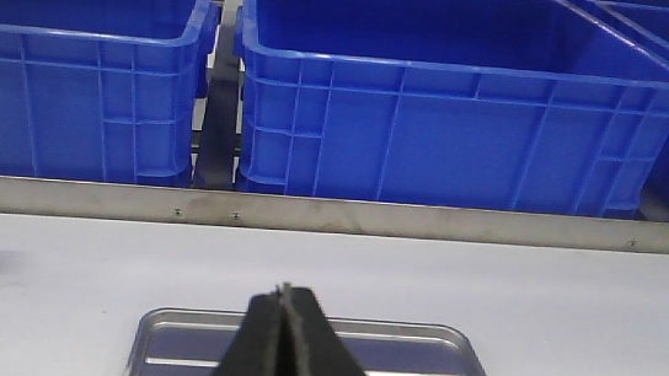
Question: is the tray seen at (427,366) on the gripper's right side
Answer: yes

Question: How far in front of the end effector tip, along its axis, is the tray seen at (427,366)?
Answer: 25.6 cm along the approach axis.

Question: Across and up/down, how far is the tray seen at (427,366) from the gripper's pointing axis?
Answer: Go 10.4 cm to the right and 20.8 cm down.

